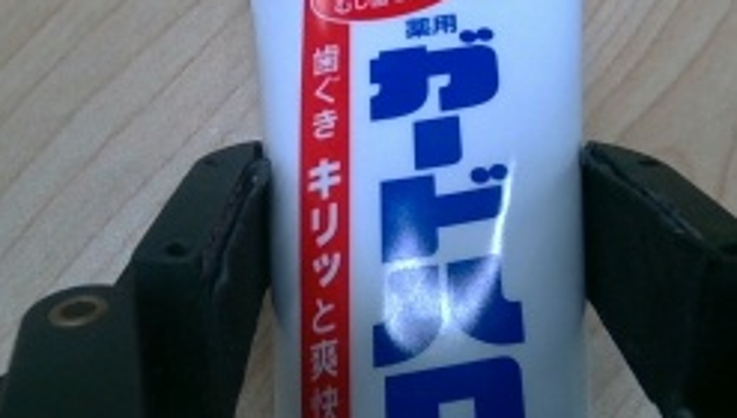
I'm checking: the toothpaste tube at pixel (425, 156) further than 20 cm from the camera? Nope.
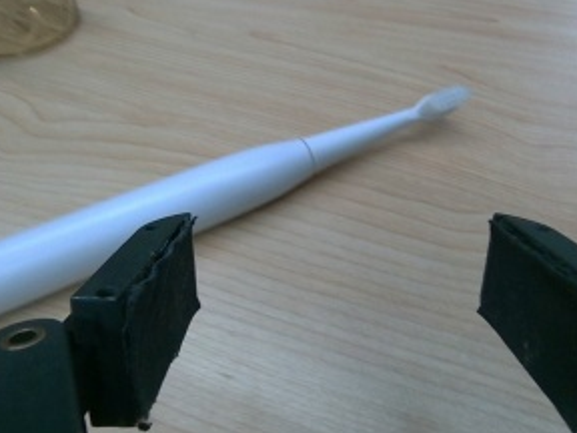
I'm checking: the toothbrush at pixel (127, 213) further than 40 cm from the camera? Nope.
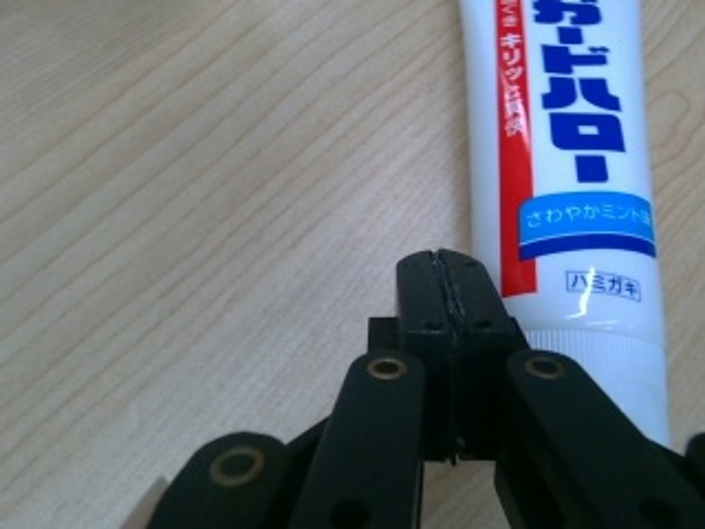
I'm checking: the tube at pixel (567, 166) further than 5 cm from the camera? Yep.
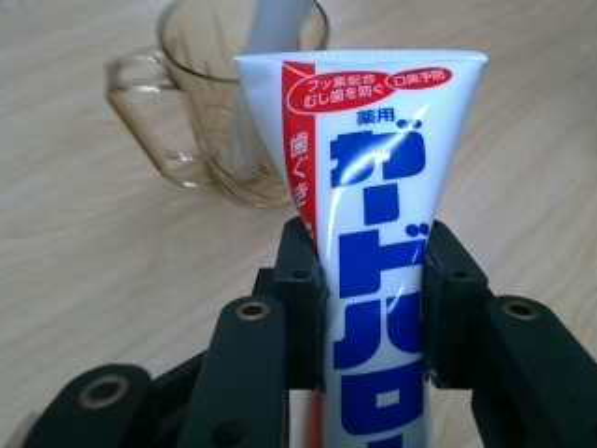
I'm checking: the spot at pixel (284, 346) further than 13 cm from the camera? Nope.
